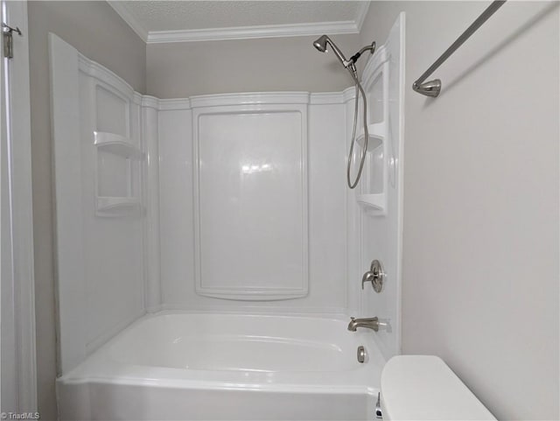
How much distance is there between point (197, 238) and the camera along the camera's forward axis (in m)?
2.17

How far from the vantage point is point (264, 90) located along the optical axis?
2135 millimetres

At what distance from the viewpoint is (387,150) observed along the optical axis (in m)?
1.35

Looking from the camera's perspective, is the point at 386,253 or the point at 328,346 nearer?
the point at 386,253

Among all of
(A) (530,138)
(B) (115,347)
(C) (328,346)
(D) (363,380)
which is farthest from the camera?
(C) (328,346)

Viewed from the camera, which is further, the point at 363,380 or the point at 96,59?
the point at 96,59

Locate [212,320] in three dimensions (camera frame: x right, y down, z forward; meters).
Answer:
(-0.46, 0.75, 2.12)

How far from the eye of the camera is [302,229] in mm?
2113

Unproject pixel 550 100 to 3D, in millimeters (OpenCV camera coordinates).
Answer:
(418, -170, 479)

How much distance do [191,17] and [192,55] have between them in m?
0.26

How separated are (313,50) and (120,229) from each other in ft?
5.52

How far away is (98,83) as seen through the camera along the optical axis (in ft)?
5.17

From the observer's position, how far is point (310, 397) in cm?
124

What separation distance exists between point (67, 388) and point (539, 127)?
178 centimetres

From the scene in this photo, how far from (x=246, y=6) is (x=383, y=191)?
1392 millimetres

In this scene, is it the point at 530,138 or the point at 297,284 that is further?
the point at 297,284

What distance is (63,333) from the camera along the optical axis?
1.34m

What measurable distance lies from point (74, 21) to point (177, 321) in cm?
179

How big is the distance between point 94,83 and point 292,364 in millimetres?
1943

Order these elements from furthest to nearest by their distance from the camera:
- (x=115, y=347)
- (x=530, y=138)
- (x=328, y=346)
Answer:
1. (x=328, y=346)
2. (x=115, y=347)
3. (x=530, y=138)

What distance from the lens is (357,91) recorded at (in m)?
1.71

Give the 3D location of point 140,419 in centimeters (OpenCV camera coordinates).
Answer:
(-58, 87, 129)

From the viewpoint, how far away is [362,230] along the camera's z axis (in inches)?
77.6
